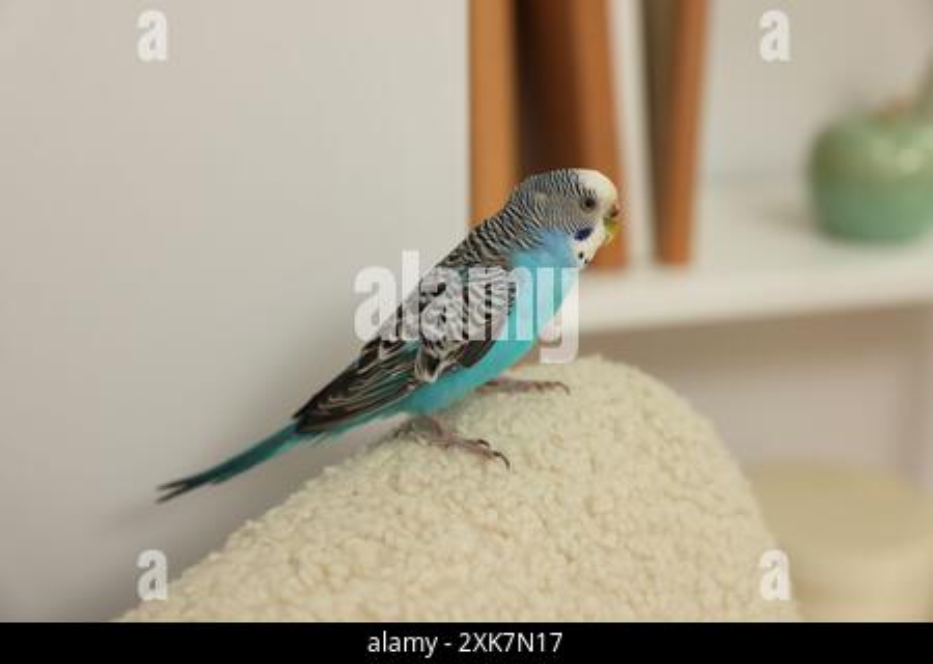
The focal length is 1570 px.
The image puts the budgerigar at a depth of 51.1 centimetres.
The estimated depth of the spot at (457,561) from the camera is 49.9 centimetres.
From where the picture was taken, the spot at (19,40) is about 52.2 centimetres away.
